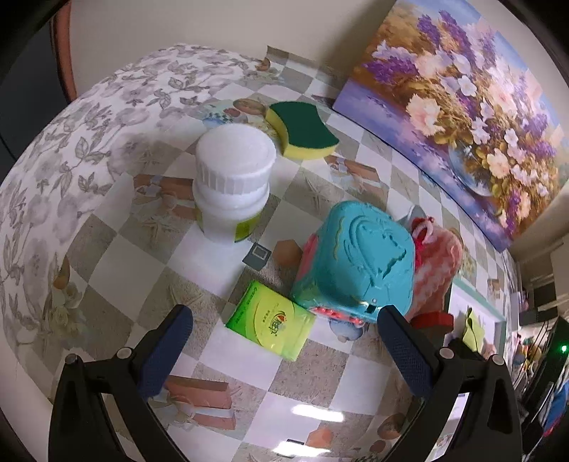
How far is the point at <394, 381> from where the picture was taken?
Somewhere near 19.5 cm.
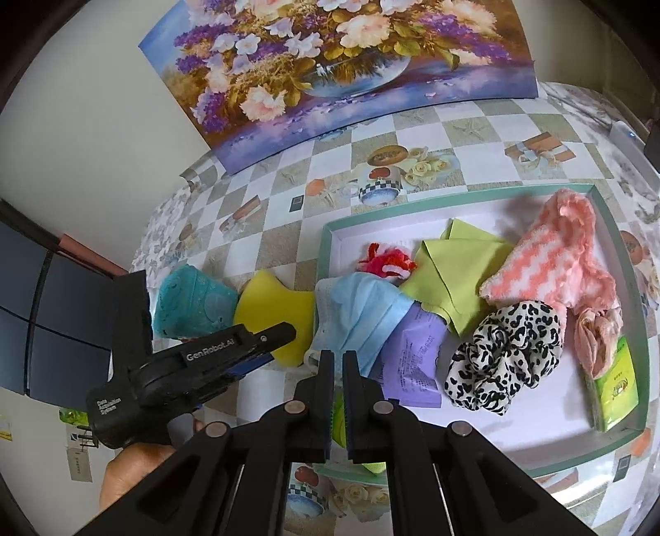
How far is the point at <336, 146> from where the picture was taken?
Somewhere near 33.4 cm.
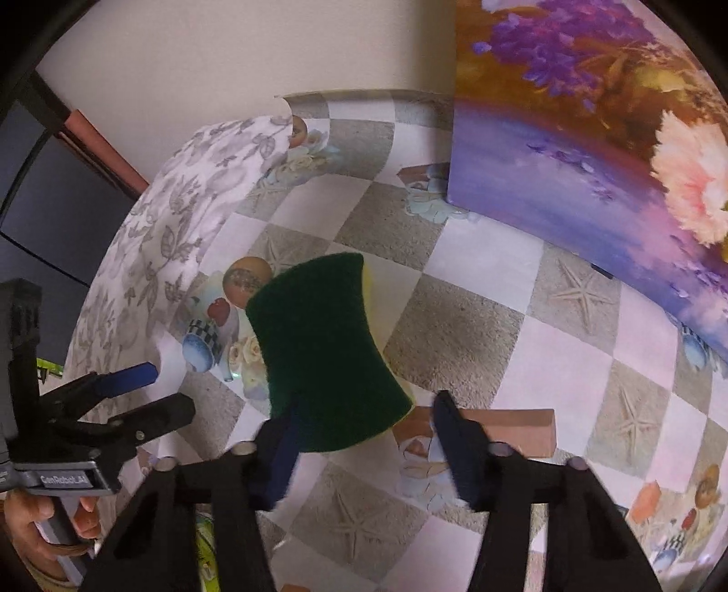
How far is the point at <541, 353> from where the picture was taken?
Somewhere near 13.4 cm.
